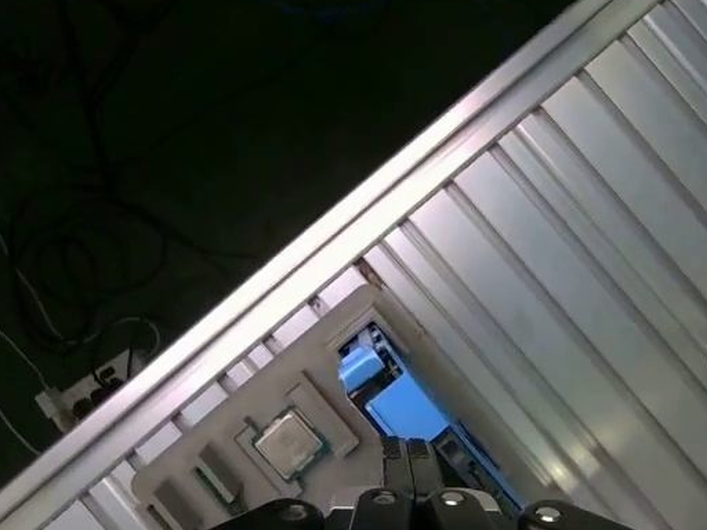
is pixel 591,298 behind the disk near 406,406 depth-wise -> yes
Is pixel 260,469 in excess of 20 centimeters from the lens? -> yes
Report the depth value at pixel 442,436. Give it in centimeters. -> 21.0 centimeters.
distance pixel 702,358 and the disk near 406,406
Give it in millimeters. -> Straight line: 267 millimeters.
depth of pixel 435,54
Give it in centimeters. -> About 119.9 centimeters.
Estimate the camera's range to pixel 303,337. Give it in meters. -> 0.360 meters or so.
